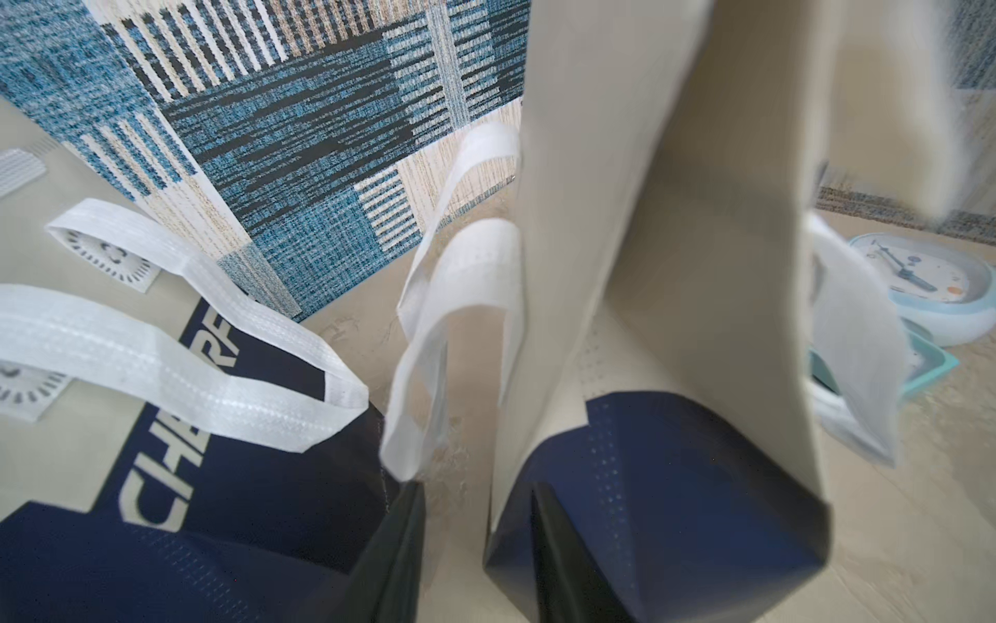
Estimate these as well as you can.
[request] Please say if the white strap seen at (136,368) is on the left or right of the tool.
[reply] left
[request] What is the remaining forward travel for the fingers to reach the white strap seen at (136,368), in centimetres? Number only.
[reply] 1.9
